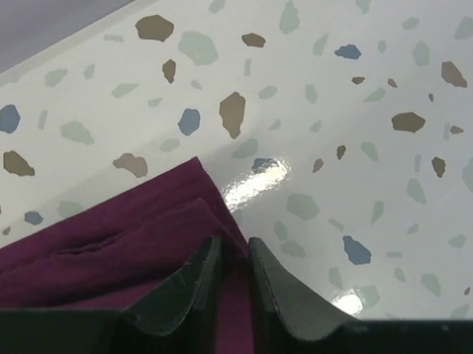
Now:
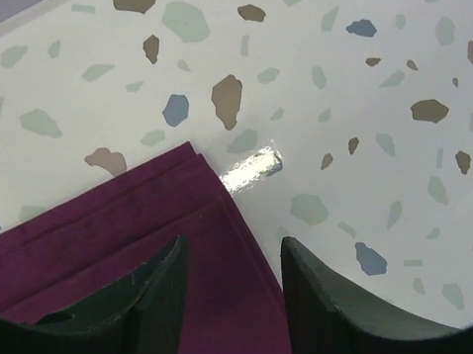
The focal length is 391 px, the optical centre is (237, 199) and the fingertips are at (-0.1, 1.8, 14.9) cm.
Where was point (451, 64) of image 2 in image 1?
[427, 82]
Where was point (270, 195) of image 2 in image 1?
[269, 194]
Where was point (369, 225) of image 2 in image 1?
[355, 221]
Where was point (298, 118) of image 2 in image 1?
[293, 128]
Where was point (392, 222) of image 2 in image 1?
[375, 219]
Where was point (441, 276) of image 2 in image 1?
[420, 266]
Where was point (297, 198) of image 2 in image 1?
[292, 197]
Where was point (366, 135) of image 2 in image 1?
[352, 143]
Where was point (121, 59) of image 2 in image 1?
[144, 79]
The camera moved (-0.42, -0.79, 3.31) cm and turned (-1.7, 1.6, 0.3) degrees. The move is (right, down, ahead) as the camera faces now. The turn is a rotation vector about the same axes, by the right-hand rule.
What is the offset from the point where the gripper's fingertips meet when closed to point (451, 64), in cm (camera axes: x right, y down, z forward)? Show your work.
In image 1: (427, 82)
Lens distortion: small
With the camera's turn undone = (427, 82) rotated by (1.7, -1.6, -0.3) degrees = (415, 70)
Parallax in x = 415 − 451 = -36 px
Pixels from centre = 415 − 237 = 178 px
Depth = (focal length × move right − pixels from centre × move ahead) / parallax = (391 × (-0.42) − 178 × 3.31) / (-36) = (-164.22 − 589.18) / (-36) = -753.4 / (-36) = 20.9 cm
Right of the camera ≈ 11.6 cm
Down from the camera ≈ -7.3 cm
From the fingertips = (right, down, depth) − fingertips = (11.6, -7.3, 20.9) − (-0.1, 1.8, 14.9) = (11.7, -9.1, 6.0) cm
Between the fingers? no
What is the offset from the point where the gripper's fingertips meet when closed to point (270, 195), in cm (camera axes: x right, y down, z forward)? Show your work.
In image 1: (269, 194)
Lens distortion: small
With the camera's turn undone = (269, 194) rotated by (1.7, -1.6, -0.3) degrees = (258, 182)
Parallax in y = 182 − 195 = -13 px
Pixels from centre = 182 − 199 = -17 px
Depth = (focal length × move down − pixels from centre × move ahead) / parallax = (391 × (-0.79) − (-17) × 3.31) / (-13) = (-308.89 − (-56.27)) / (-13) = -252.62 / (-13) = 19.4 cm
Right of the camera = (x − centre x) × depth / focal length = (270 − 237) × 19.4 / 391 = 1.6 cm
Down from the camera = (y − centre y) × depth / focal length = (195 − 199) × 19.4 / 391 = -0.2 cm
From the fingertips = (right, down, depth) − fingertips = (1.6, -0.2, 19.4) − (-0.1, 1.8, 14.9) = (1.7, -2.0, 4.5) cm
Between the fingers? no
